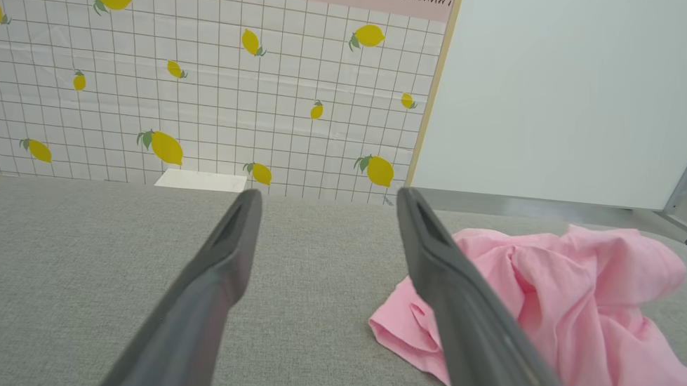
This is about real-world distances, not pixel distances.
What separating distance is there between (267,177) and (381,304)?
2.328ft

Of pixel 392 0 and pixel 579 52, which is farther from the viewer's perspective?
pixel 579 52

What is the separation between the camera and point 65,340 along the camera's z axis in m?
0.21

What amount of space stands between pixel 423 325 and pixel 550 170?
1.18 metres

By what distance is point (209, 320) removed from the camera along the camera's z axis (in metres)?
0.07

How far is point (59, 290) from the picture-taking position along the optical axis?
0.803ft

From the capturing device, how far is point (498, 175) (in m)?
1.21

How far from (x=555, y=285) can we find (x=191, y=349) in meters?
0.24

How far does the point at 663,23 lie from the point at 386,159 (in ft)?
3.04

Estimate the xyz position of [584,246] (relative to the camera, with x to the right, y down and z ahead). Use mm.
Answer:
(160, 35, 238)

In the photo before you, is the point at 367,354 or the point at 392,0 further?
the point at 392,0

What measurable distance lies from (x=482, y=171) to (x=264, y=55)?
0.81 m

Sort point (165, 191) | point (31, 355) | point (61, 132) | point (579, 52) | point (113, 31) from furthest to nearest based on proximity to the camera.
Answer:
1. point (579, 52)
2. point (61, 132)
3. point (113, 31)
4. point (165, 191)
5. point (31, 355)

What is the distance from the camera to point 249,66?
79.5 cm

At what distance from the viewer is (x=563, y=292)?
233mm

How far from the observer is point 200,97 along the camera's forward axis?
0.82 m

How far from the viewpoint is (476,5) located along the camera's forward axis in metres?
0.92

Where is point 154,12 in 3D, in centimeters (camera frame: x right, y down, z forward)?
(-42.9, -41.0, 71.0)

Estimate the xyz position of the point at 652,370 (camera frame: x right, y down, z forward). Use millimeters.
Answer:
(186, 107, 215)

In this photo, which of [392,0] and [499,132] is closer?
[392,0]

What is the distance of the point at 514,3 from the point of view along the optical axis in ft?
3.06

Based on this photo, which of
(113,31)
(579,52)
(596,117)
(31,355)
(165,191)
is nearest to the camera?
(31,355)

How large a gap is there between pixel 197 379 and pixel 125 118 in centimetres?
94.9
